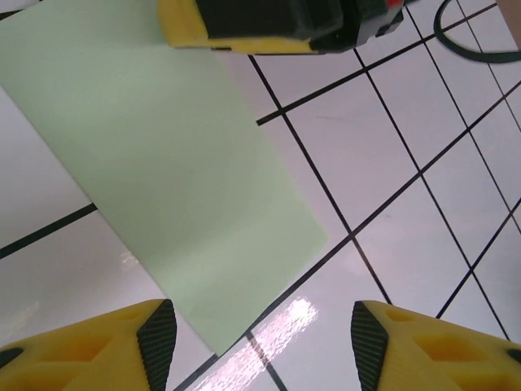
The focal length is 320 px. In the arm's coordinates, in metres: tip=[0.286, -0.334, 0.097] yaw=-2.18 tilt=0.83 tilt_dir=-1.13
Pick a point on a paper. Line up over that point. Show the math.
Paper: at (163, 155)
Going straight down, the gripper lands at: (182, 296)
Error right in the image ≈ -0.016 m
Error up in the image ≈ 0.075 m
Image right, in the arm's axes = (cos(yaw), sin(yaw)) = (cos(-2.18), sin(-2.18)) = (-0.572, -0.820)
Image up, in the arm's axes = (-sin(yaw), cos(yaw)) = (0.820, -0.572)
Move = error right × image right + error up × image up = -0.016 × (-0.572, -0.820) + 0.075 × (0.820, -0.572) = (0.071, -0.030) m
Target = tip + move = (0.286, -0.334) + (0.071, -0.030) = (0.357, -0.364) m
Length of the move = √(0.071² + (-0.030)²) = 0.077 m
Lined up before moving (within 0.02 m)? 0.077 ≥ 0.02, so no
